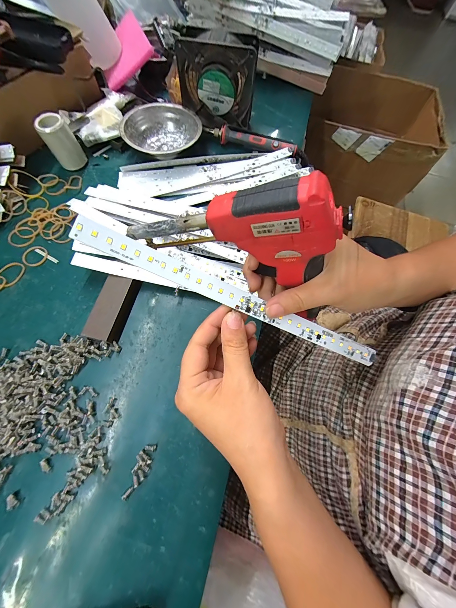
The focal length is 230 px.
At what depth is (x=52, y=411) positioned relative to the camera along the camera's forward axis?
0.246 metres

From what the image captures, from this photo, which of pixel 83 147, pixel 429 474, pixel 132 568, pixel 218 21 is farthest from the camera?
pixel 218 21

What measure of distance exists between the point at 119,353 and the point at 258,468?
199mm

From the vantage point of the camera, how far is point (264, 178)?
37.5 centimetres

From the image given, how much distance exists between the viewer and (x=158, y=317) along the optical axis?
29.7 centimetres

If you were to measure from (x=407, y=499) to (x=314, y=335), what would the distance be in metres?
0.129

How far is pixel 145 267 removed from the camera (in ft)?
0.572

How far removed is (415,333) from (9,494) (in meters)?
0.420

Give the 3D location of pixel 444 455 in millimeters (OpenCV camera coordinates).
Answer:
(137, 95, 146)

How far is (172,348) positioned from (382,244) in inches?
22.40

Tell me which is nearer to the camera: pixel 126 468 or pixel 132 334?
pixel 126 468

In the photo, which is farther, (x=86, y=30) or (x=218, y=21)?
(x=218, y=21)

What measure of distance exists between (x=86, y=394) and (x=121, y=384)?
0.037 meters

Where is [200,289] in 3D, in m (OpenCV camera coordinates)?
(-0.022, -0.012, 0.188)

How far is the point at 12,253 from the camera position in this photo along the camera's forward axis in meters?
0.319

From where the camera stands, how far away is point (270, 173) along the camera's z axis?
14.84 inches

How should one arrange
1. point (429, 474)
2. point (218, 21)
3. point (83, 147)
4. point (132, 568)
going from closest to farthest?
point (429, 474), point (132, 568), point (83, 147), point (218, 21)

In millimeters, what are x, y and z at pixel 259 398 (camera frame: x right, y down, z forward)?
(23, 69, 169)

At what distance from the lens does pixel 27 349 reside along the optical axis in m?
0.269

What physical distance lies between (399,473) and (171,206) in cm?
38.9

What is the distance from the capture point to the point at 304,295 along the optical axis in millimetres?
187

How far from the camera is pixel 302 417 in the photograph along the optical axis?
0.313 m
